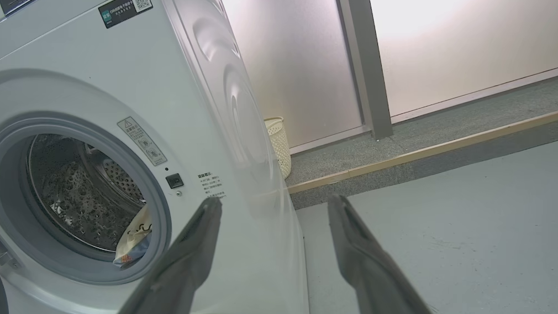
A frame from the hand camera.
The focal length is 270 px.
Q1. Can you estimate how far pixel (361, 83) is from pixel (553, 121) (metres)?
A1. Just about 0.729 metres.

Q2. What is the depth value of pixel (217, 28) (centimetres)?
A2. I'd estimate 54.7 centimetres.

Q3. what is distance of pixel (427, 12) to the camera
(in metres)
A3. I'd say 1.226 metres.

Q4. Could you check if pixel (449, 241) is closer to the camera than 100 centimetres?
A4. yes

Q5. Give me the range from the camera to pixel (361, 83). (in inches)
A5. About 50.3 inches from the camera.

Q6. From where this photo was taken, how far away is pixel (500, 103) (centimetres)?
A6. That's 119.6 centimetres.

